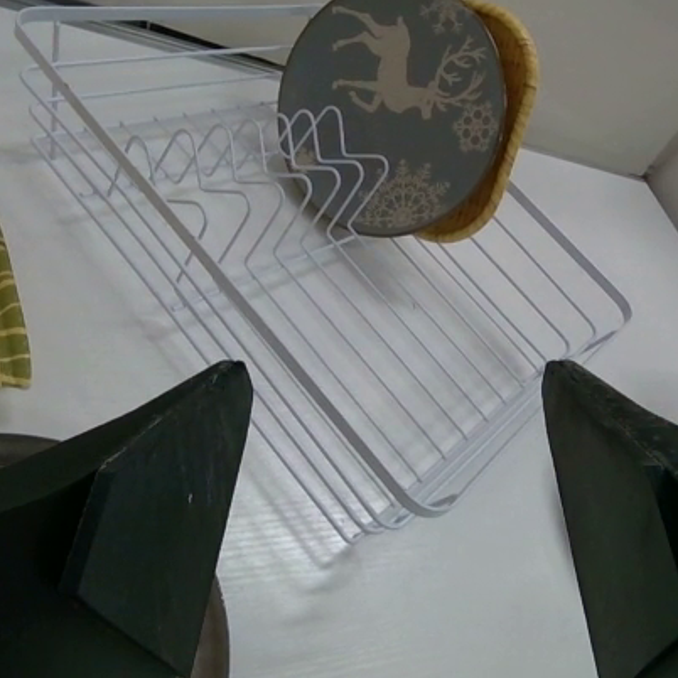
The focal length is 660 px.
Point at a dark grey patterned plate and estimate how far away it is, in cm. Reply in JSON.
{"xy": [398, 53], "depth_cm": 54.2}
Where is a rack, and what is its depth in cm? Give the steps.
Location: (398, 353)
Edges: (84, 8), (506, 440)
Span in the image = sqrt((506 - 84)**2 + (440 - 8)**2) = 604 px
Actual span ~ 46.4 cm
Distance = focal length * actual span / span in the image = 660 * 46.4 / 604 = 50.7 cm
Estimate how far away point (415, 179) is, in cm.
54.4
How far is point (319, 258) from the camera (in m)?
0.569
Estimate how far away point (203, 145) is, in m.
0.578
